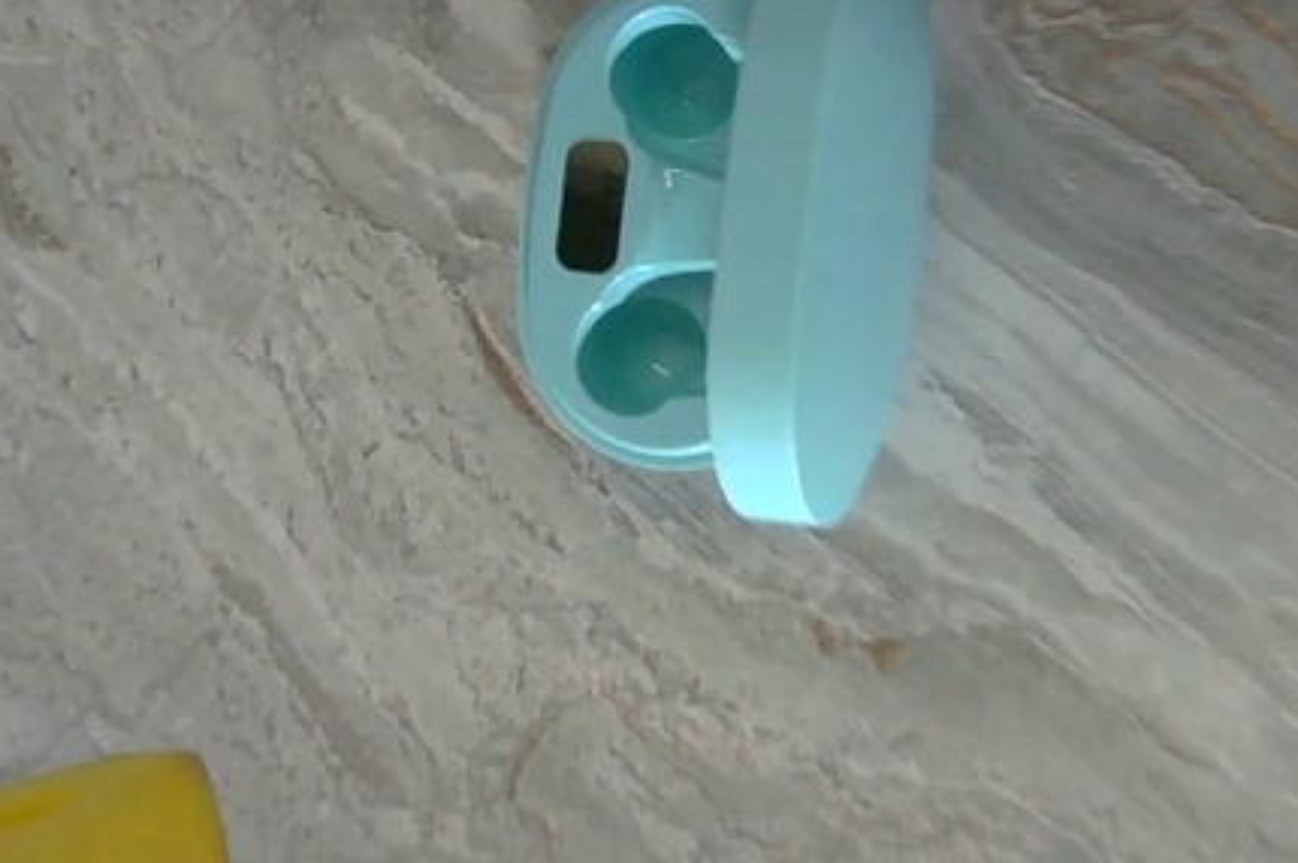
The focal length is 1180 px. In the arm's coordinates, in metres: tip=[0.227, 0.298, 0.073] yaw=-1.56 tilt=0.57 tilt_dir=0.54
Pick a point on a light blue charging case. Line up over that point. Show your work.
Light blue charging case: pixel (719, 251)
Going straight down, the gripper lands at: (940, 654)
Error right in the image ~ -0.007 m
Error up in the image ~ 0.044 m
Image right, in the arm's axes = (cos(yaw), sin(yaw)) = (cos(-1.56), sin(-1.56)) = (0.011, -1.000)
Image up, in the arm's axes = (-sin(yaw), cos(yaw)) = (1.000, 0.011)
Move = error right * image right + error up * image up = -0.007 * (0.011, -1.000) + 0.044 * (1.000, 0.011) = (0.044, 0.007) m
Goal = tip + move = (0.227, 0.298) + (0.044, 0.007) = (0.271, 0.305) m
Length of the move = sqrt(0.044**2 + 0.007**2) = 0.045 m
Lined up before the move (within 0.02 m)? 0.045 >= 0.02, so no
